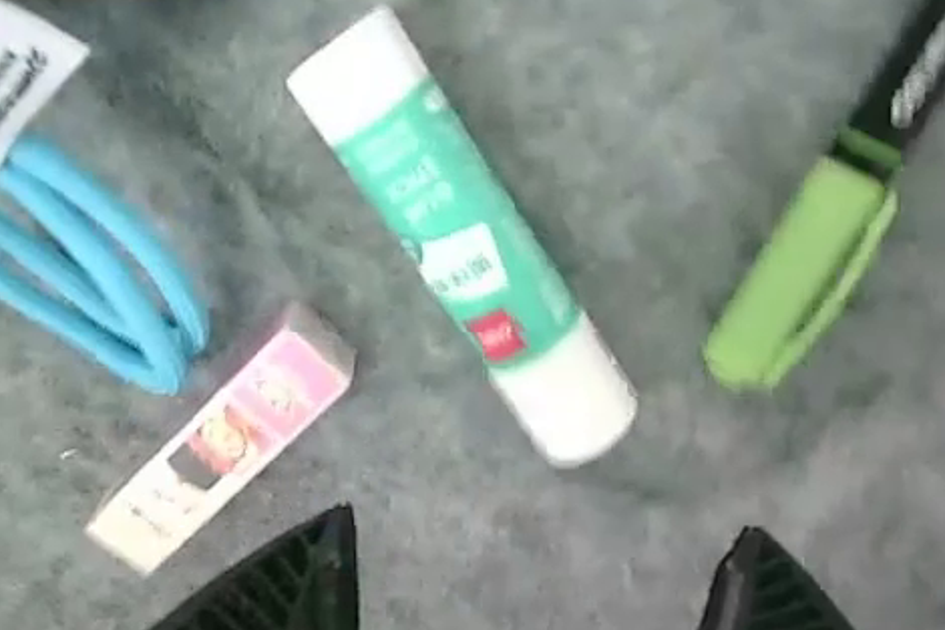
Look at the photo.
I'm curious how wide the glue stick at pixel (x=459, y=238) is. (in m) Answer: ~0.019m.
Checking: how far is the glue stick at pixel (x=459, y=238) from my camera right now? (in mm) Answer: ~147mm.
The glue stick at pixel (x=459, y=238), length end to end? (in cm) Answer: ~8.3cm.
